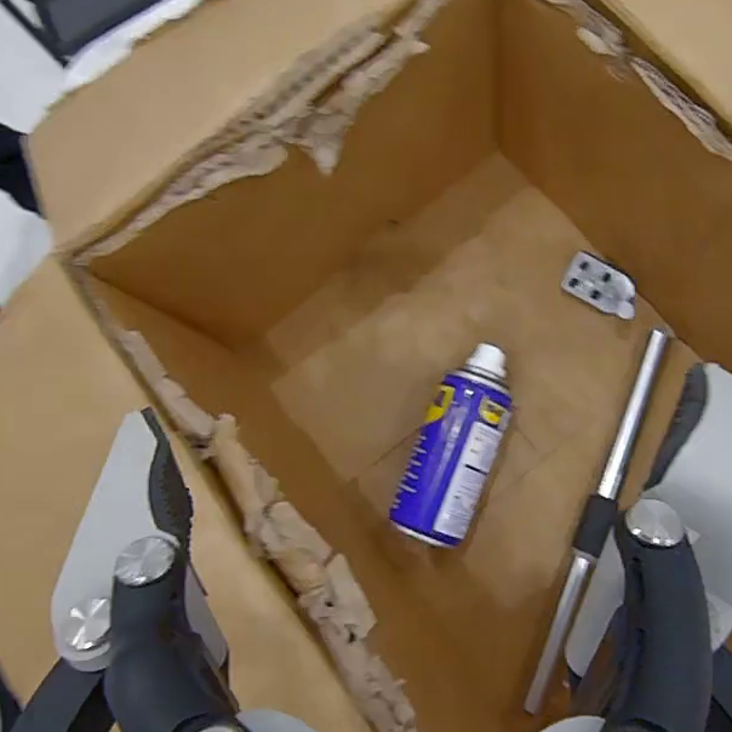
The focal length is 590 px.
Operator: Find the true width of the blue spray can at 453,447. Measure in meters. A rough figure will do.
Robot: approximately 0.04 m
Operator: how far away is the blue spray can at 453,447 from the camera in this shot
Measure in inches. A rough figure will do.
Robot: approximately 12 in
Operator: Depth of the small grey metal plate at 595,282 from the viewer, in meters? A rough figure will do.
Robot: approximately 0.35 m
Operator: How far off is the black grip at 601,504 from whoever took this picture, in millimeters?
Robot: approximately 328 mm
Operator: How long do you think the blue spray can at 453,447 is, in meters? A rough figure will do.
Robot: approximately 0.11 m
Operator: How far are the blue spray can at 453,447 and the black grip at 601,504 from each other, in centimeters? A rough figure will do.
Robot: approximately 9 cm
